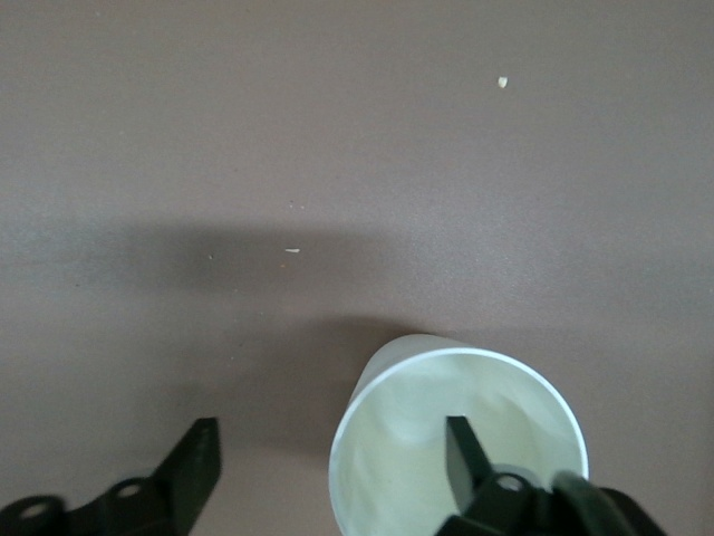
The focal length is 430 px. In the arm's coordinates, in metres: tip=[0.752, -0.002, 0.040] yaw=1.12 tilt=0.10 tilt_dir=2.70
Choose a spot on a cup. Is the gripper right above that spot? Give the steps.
Cup: at (503, 391)
Where the gripper would land: (331, 427)
Error right in the image ≈ 0.074 m
Error up in the image ≈ 0.006 m
Image right, in the arm's axes = (cos(yaw), sin(yaw)) = (cos(1.12), sin(1.12)) = (0.436, 0.900)
Image up, in the arm's axes = (-sin(yaw), cos(yaw)) = (-0.900, 0.436)
Move = error right * image right + error up * image up = 0.074 * (0.436, 0.900) + 0.006 * (-0.900, 0.436) = (0.027, 0.069) m
Target = tip + move = (0.752, -0.002) + (0.027, 0.069) = (0.779, 0.067) m
Distance to move = sqrt(0.027^2 + 0.069^2) = 0.074 m
Lined up (within 0.02 m)? 0.074 >= 0.02, so no
